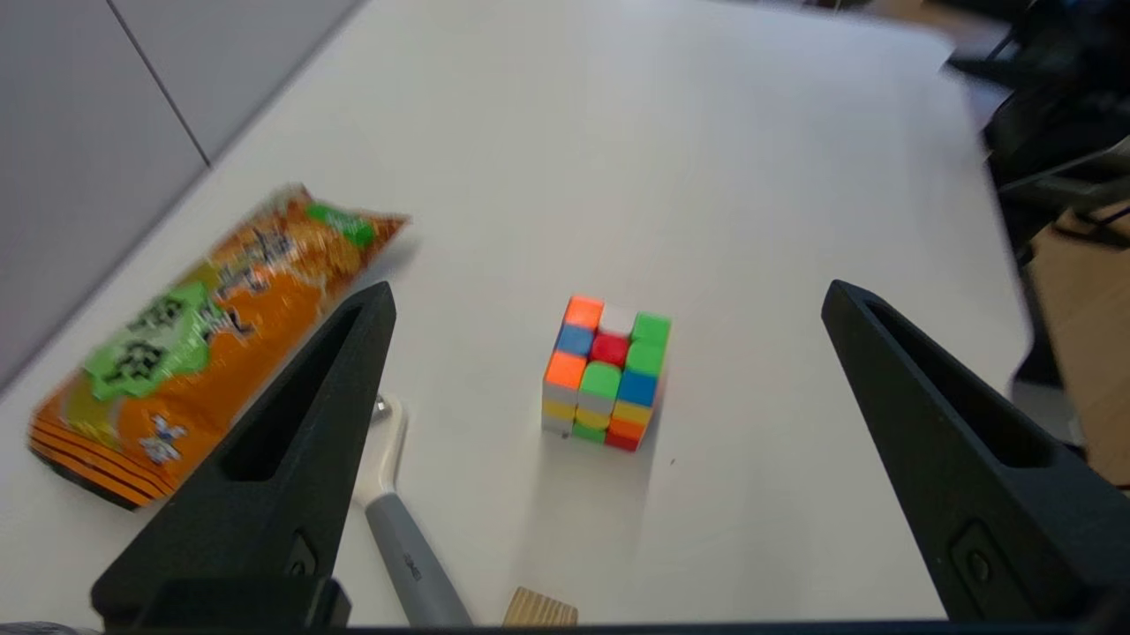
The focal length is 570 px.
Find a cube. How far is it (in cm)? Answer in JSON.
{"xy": [602, 380], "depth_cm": 28.1}
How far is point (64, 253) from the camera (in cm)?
35.2
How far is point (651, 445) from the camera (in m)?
0.326
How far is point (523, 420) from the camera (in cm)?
33.2
